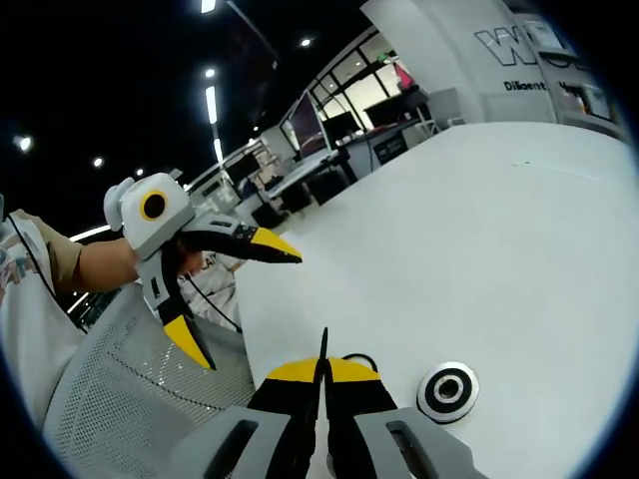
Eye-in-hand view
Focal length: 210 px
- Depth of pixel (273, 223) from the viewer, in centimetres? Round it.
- 339 centimetres.
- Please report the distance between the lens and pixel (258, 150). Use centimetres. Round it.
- 429 centimetres.
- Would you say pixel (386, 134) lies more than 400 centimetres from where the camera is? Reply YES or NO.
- NO.
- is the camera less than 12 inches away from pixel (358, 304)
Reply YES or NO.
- YES.
